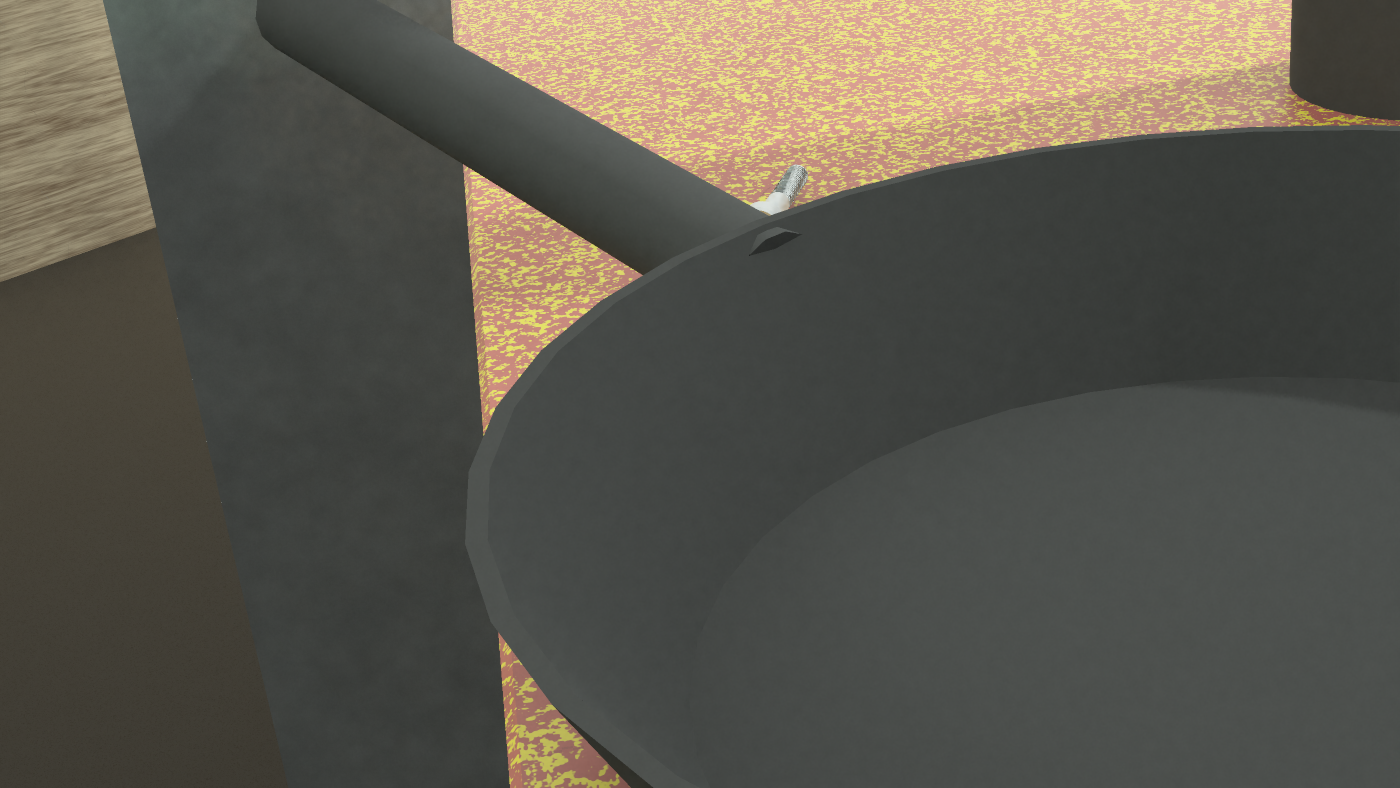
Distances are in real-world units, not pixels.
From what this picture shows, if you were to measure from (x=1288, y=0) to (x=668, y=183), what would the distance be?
0.34 m

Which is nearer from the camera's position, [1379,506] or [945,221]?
[1379,506]

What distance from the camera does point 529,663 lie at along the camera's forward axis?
0.22 m

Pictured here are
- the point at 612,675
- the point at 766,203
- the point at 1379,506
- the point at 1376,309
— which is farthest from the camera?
the point at 766,203

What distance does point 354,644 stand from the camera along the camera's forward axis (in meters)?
1.49

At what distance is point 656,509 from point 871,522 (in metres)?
0.04

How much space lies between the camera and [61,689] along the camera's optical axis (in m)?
1.91

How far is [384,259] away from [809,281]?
41.29 inches

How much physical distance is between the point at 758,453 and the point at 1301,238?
0.12m

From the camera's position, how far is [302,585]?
57.66 inches

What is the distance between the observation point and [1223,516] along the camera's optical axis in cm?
31.7

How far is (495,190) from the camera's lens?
0.53 metres

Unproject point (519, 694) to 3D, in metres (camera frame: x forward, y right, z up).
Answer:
(0.298, -0.028, -0.047)

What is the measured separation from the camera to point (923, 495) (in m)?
0.33

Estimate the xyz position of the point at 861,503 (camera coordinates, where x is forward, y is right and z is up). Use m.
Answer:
(0.334, 0.028, -0.019)

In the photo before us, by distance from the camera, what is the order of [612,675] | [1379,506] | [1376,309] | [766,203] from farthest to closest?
1. [766,203]
2. [1376,309]
3. [1379,506]
4. [612,675]

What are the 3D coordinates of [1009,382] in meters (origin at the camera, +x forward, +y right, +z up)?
(0.362, 0.059, 0.002)

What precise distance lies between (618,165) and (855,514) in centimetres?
8.8

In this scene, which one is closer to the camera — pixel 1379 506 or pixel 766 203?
pixel 1379 506

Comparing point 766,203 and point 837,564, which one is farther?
point 766,203

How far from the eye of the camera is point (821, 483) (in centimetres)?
34.0

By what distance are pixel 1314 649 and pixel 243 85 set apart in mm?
1127

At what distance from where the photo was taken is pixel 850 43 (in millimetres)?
627
